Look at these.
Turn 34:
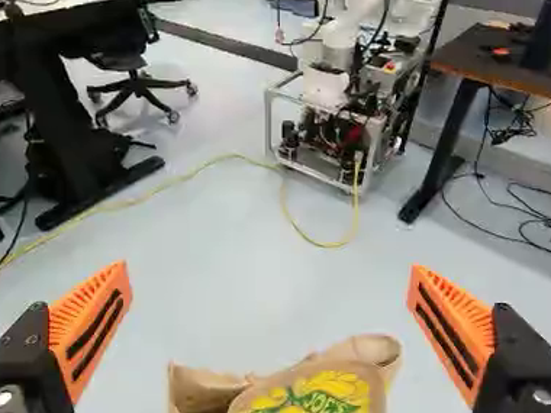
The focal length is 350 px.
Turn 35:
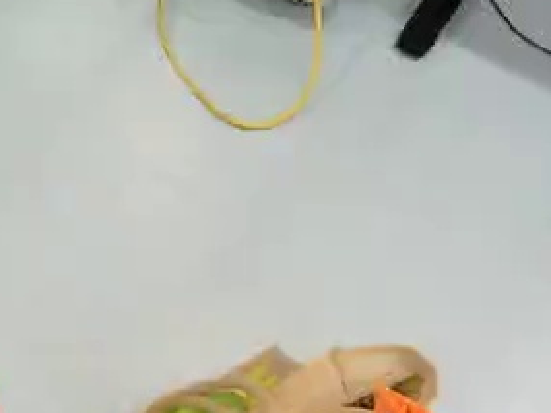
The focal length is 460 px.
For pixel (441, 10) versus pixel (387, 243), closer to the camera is pixel (387, 243).
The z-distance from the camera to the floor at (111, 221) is 3 feet.
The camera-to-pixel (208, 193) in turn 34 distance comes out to 5 feet.
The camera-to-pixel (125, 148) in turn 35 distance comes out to 3 feet.
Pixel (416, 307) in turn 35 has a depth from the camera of 3 feet.
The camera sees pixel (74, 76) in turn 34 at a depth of 8 feet.
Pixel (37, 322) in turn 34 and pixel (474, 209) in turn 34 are 5 feet apart.
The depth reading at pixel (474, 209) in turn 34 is 5 feet.
